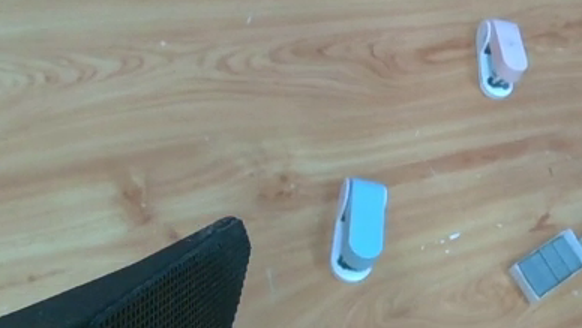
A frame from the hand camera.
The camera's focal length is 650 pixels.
Find the distance between point 570,246 and point 206,306.
[A] 393 mm [B] 271 mm
A
How far back from the lens is point 570,246?
[A] 214 mm [B] 453 mm
B
Along the viewing direction, how far away is point 59,125?
[A] 212 mm [B] 440 mm
B
Is point 206,306 more in the foreground than point 191,123?
[A] No [B] Yes
B
Work out how far point 63,198 is from the camera's viewpoint.
[A] 421 mm [B] 267 mm [C] 169 mm
A
Looking at this photo, what's the depth of point 398,117?
[A] 241 mm [B] 484 mm
B
